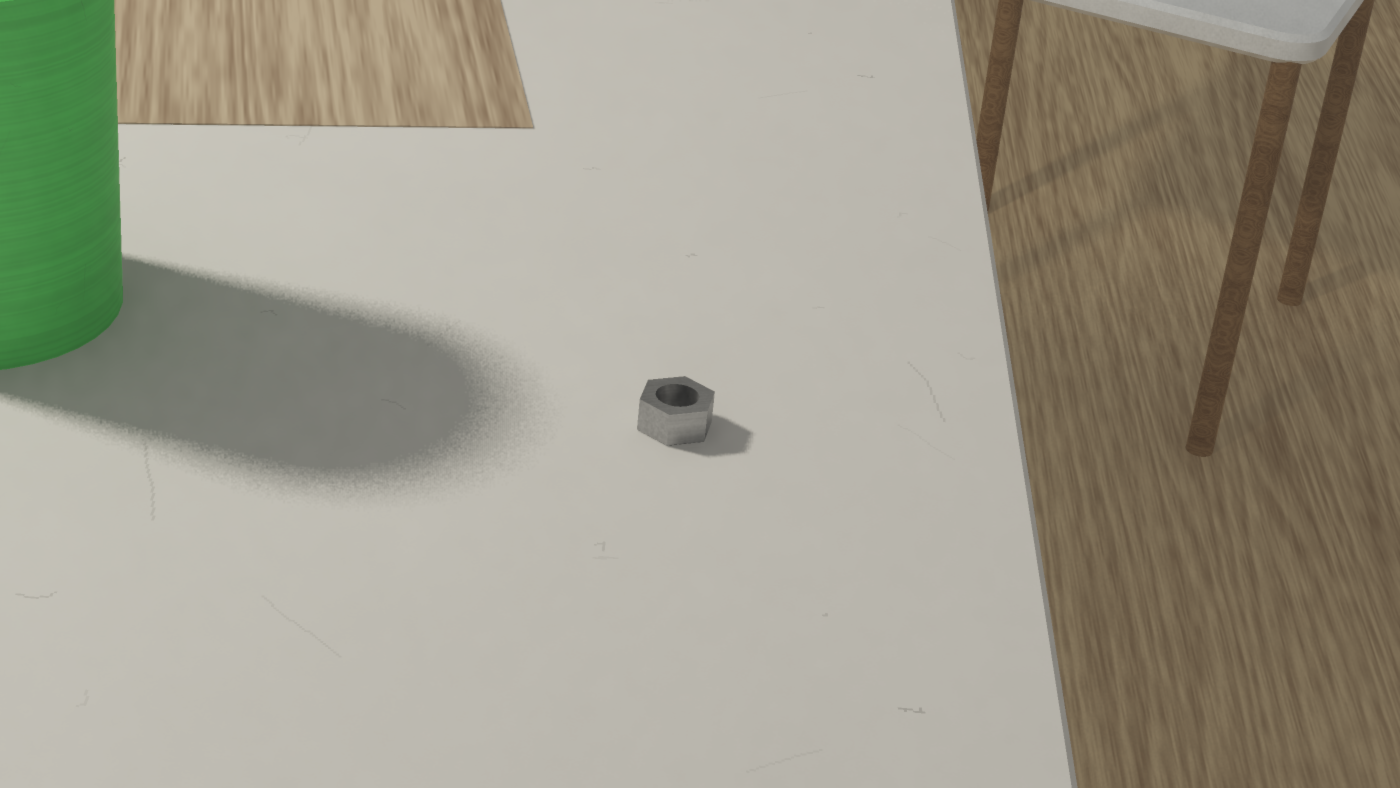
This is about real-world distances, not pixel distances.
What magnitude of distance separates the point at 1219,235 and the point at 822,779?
2.513 metres

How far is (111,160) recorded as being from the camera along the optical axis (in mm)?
709

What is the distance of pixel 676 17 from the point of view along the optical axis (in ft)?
3.172

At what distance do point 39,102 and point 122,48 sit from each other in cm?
22.9

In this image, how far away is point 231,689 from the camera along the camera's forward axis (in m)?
0.592

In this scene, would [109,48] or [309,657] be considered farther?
[109,48]

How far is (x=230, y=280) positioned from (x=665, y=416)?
0.494ft

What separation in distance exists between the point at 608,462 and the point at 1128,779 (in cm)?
150.0

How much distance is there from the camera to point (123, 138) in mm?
835

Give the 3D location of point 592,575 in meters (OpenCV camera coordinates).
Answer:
(-0.027, 0.046, 0.645)

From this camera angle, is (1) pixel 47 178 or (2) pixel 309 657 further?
(1) pixel 47 178

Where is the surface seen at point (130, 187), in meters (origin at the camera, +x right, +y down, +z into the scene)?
(-0.181, -0.066, 0.805)

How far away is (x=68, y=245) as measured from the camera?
0.699m

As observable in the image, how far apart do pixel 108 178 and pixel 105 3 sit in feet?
0.170

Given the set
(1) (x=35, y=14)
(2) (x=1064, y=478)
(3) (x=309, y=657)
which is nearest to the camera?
(3) (x=309, y=657)

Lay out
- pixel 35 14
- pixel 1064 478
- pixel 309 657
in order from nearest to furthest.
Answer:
pixel 309 657 < pixel 35 14 < pixel 1064 478

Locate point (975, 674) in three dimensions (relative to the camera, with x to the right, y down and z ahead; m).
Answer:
(0.068, 0.069, 0.624)

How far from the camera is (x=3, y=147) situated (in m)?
0.671

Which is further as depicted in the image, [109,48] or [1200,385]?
[1200,385]

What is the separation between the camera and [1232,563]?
94.72 inches

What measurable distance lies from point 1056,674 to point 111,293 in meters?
0.292

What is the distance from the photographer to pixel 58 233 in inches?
27.35

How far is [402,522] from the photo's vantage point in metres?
0.658
